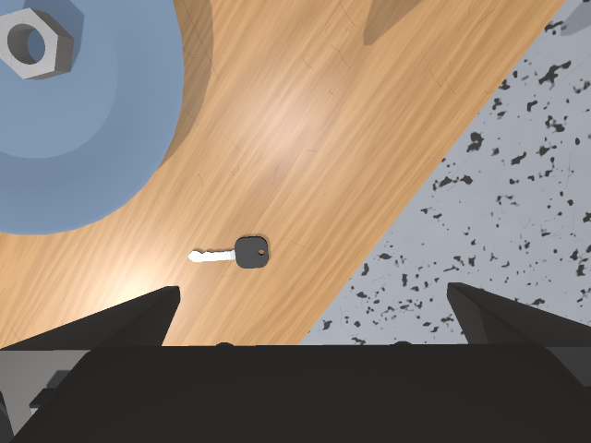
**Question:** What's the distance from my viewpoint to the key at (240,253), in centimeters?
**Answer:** 27.9 cm

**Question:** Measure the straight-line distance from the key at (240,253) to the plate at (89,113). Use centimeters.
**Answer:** 12.6 cm

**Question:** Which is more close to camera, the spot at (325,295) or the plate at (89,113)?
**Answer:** The plate at (89,113)

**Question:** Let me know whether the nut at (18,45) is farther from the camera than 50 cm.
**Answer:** No

